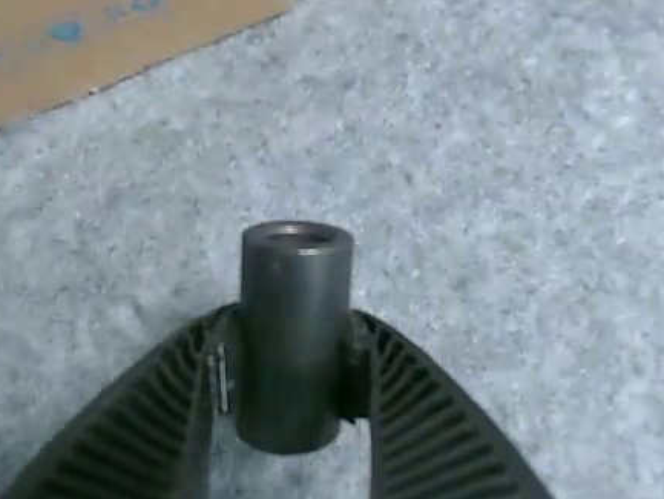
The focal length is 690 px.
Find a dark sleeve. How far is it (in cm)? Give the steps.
Pixel: (290, 287)
Endpoints: (289, 454), (298, 222)
Size in the image = sqrt((298 - 289)**2 + (454 - 222)**2) = 232 px
Physical size ~ 3.8 cm
Depth = focal length * physical size / size in the image = 690 * 3.8 / 232 = 11.3 cm
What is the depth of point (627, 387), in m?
0.15
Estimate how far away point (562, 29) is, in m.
0.18
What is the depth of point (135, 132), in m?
0.20
